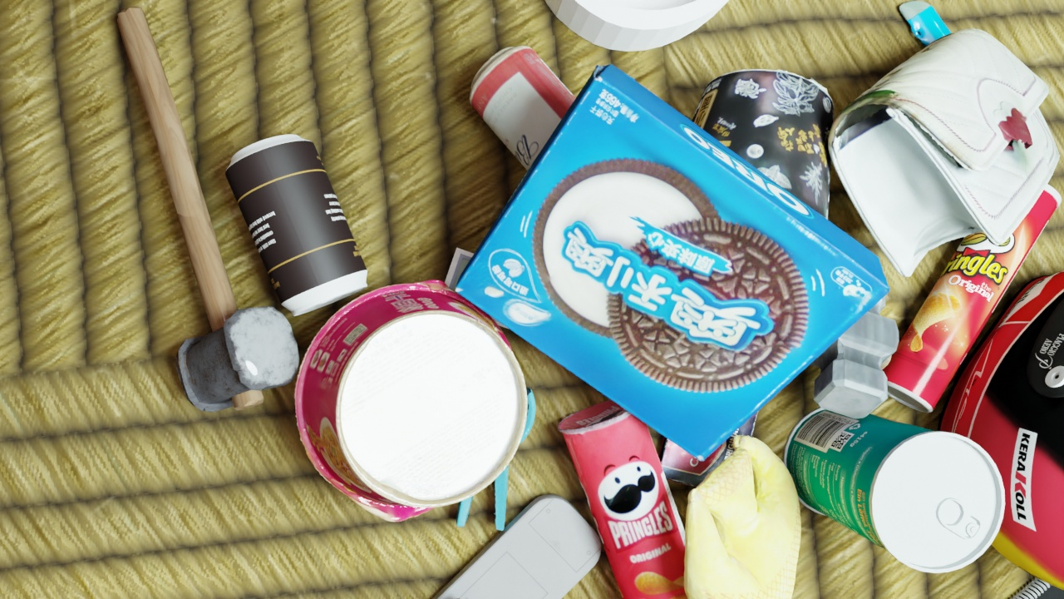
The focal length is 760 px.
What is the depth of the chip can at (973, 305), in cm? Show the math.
Edges: (1048, 186), (910, 407)
True span across the view ≈ 22.7 cm
Span in pixels = √((1048 − 910)² + (407 − 186)²) = 261 px
Depth = focal length × true span ÷ span in pixels = 760 × 22.7 ÷ 261 = 66.1 cm
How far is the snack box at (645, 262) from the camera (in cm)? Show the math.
Edges: (527, 172), (801, 372)
True span across the view ≈ 24.4 cm
Span in pixels = √((801 − 527)² + (372 − 172)²) = 339 px
Depth = focal length × true span ÷ span in pixels = 760 × 24.4 ÷ 339 = 54.7 cm
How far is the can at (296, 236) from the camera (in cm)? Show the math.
Edges: (259, 140), (330, 304)
True span across the view ≈ 14.0 cm
Span in pixels = √((330 − 259)² + (304 − 140)²) = 179 px
Depth = focal length × true span ÷ span in pixels = 760 × 14.0 ÷ 179 = 59.4 cm
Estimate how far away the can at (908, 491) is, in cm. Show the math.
Edges: (784, 462), (1005, 510)
True span across the view ≈ 18.0 cm
Span in pixels = √((1005 − 784)² + (510 − 462)²) = 226 px
Depth = focal length × true span ÷ span in pixels = 760 × 18.0 ÷ 226 = 60.5 cm
